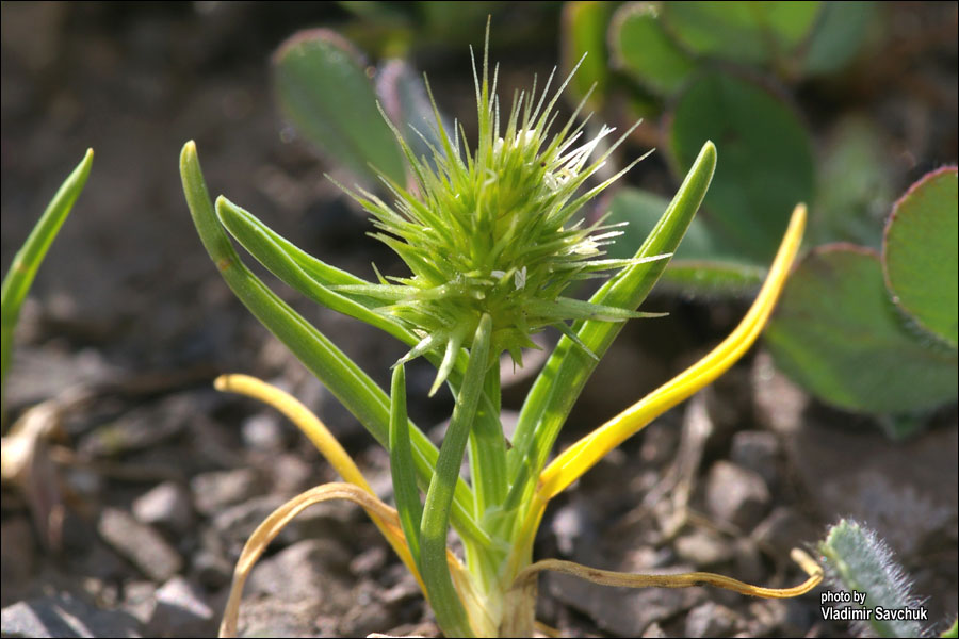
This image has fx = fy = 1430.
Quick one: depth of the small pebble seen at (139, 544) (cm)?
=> 8.0
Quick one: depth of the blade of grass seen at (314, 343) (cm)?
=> 6.1
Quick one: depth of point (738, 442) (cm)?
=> 8.1
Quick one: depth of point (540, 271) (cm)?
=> 5.7
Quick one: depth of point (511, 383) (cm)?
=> 8.5
